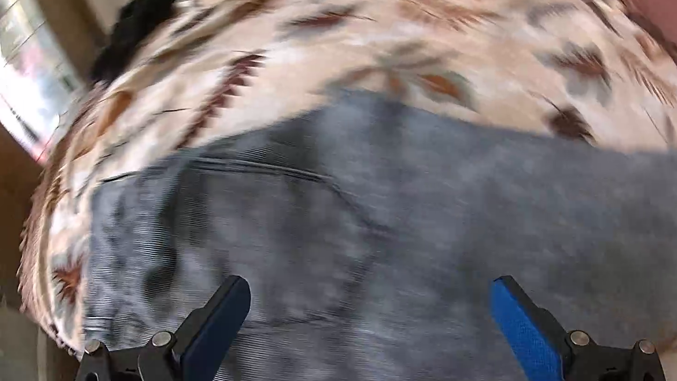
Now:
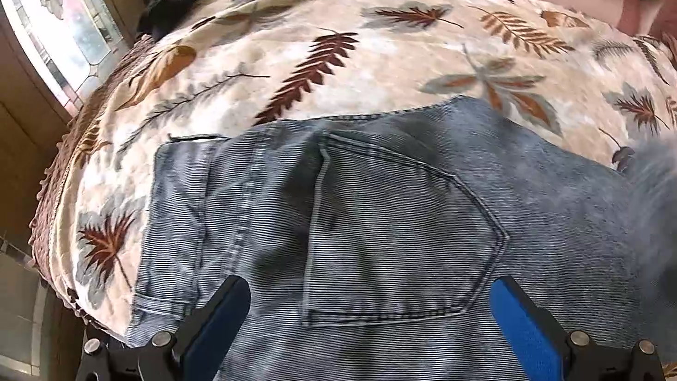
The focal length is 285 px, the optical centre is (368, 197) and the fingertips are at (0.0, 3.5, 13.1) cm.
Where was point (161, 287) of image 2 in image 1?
[96, 308]
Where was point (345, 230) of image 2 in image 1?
[214, 246]
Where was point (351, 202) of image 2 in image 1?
[218, 218]
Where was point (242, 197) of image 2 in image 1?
[139, 225]
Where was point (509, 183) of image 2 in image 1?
[388, 173]
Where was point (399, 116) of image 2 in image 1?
[275, 126]
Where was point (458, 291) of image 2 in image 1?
[326, 296]
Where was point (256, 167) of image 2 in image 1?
[149, 197]
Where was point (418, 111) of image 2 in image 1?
[299, 116]
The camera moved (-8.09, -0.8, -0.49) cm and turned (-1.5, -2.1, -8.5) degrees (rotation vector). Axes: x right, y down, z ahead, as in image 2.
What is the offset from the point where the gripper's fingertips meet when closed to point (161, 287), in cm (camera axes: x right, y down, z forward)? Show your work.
In image 1: (96, 308)
Lens distortion: too large to triangulate
Estimated depth ≈ 15.3 cm
Right of the camera ≈ -14.6 cm
Down from the camera ≈ 6.4 cm
From the fingertips = (right, down, depth) - fingertips = (-14.6, 6.4, 15.3) - (0.0, 3.5, 13.1) = (-14.6, 2.9, 2.2) cm
Would the fingertips close on that exact spot? no
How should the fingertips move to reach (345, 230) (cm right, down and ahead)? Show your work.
In image 1: (214, 246)
Lens distortion: too large to triangulate
Estimated depth ≈ 16.2 cm
Right of the camera = (x - centre x) * depth / focal length = (345 - 368) * 16.2 / 285 = -1.3 cm
Down from the camera = (y - centre y) * depth / focal length = (230 - 197) * 16.2 / 285 = 1.9 cm
From the fingertips = (right, down, depth) - fingertips = (-1.3, 1.9, 16.2) - (0.0, 3.5, 13.1) = (-1.3, -1.6, 3.1) cm
Would the fingertips close on that exact spot? no
